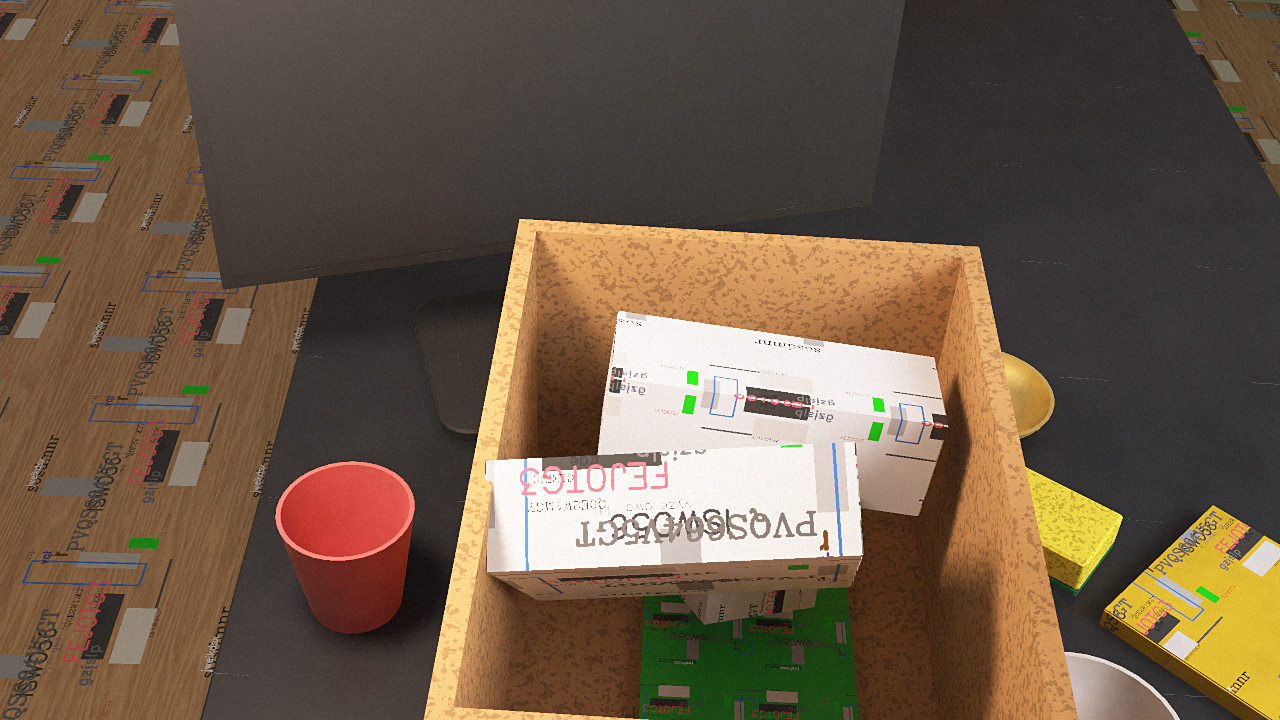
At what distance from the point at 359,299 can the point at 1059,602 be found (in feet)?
2.009

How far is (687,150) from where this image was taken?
44.08 inches

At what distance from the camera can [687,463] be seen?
0.790m

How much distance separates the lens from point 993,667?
32.14 inches

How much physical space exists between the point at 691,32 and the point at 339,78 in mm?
246

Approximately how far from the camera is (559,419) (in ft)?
3.541

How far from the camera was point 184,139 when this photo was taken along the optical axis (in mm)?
2690

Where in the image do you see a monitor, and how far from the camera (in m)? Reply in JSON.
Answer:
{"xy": [517, 133], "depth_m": 1.070}

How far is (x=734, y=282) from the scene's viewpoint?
3.256 ft

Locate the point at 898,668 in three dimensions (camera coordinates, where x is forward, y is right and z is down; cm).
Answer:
(98.7, 16.9, 20.2)

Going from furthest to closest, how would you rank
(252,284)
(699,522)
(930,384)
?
(252,284)
(930,384)
(699,522)

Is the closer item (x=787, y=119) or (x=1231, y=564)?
(x=1231, y=564)

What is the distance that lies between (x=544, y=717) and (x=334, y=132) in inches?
19.62

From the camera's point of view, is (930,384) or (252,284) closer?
(930,384)

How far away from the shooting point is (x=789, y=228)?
4.491 ft

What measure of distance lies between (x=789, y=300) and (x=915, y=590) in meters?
0.222

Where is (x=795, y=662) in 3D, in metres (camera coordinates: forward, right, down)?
(0.970, 0.100, 0.195)

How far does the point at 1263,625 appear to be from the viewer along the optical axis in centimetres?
101.1
